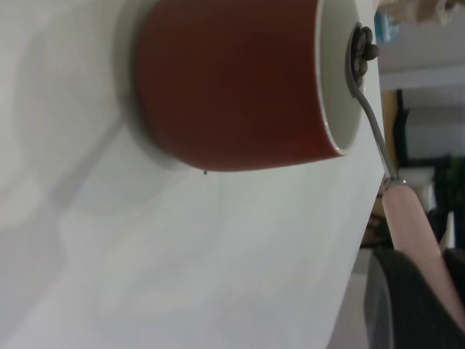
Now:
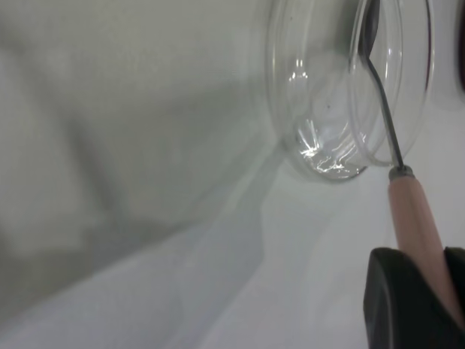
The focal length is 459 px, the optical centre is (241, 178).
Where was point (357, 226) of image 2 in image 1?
out of view
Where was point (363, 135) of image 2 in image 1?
out of view
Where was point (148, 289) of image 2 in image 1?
out of view
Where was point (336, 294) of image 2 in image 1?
out of view
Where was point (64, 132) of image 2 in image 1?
out of view
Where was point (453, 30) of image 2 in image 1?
[117, 93]
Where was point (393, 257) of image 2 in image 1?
on the gripper
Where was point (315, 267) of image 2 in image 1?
out of view
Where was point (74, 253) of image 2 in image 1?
out of view
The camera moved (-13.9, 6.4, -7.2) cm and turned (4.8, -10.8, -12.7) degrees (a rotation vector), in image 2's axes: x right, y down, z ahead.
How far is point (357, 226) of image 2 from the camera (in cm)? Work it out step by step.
Match in image 1: out of view, so can't triangulate
Estimated depth ≈ 23.3 cm
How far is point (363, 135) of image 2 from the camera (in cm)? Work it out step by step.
Match in image 1: out of view, so can't triangulate
Estimated depth ≈ 21.6 cm
